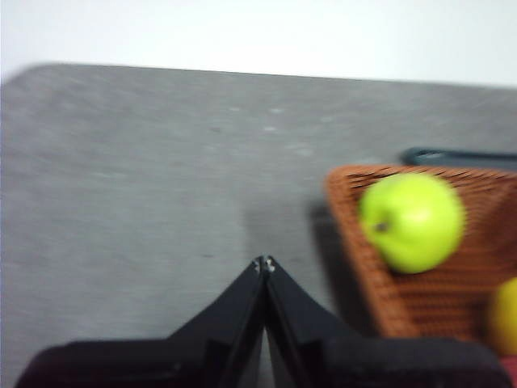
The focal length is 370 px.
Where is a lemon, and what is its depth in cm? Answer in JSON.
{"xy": [504, 315], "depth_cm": 22.3}
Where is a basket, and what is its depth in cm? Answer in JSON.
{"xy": [405, 275], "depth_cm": 28.5}
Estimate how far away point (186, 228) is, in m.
0.324
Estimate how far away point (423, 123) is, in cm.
59.8
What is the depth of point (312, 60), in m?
0.740
